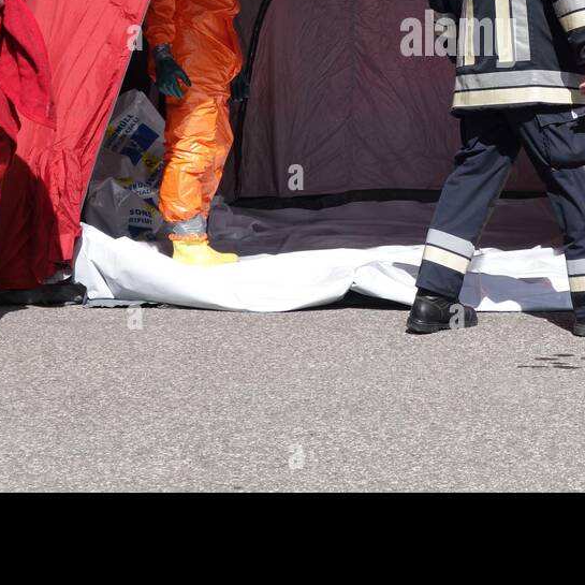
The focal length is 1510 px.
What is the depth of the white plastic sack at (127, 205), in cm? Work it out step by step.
Endpoints: (83, 218), (160, 218)
Actual size ≈ 37.5 cm
Apparent size = 160 − 83 = 77 px
Depth = focal length × actual size / apparent size = 1510 × 37.5 / 77 = 735.4 cm
